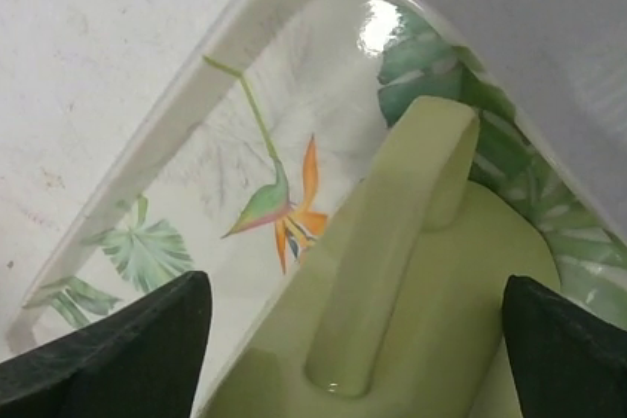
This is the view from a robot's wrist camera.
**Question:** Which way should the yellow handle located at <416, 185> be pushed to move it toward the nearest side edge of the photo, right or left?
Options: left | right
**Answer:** right

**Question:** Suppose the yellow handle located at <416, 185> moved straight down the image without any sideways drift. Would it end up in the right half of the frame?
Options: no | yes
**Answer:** yes

